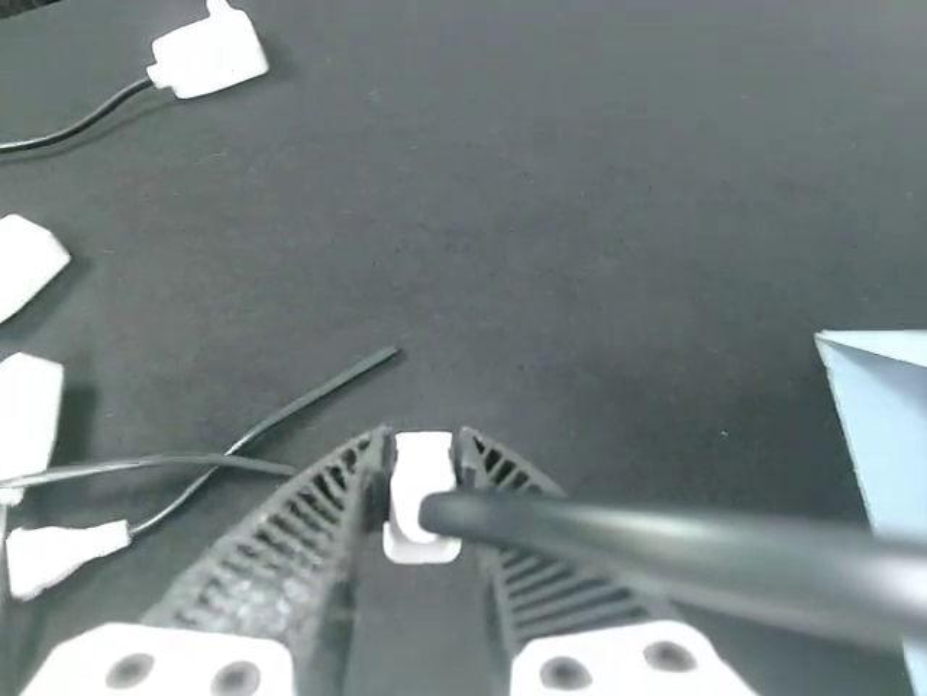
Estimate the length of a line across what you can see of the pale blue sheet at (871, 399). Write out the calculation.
True span ~ 7.4 cm
Opposite edges: (871, 332), (871, 522)
Span in pixels = 522 - 332 = 190 px
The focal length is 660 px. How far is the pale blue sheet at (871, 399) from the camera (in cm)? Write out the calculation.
Distance = focal length * true span / span in pixels = 660 * 7.4 / 190 = 25.7 cm
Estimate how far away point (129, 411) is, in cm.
27.1
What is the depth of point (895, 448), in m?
0.246
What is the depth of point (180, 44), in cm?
33.8
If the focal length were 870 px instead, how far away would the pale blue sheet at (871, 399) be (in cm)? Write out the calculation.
Distance = focal length * true span / span in pixels = 870 * 7.4 / 190 = 33.9 cm
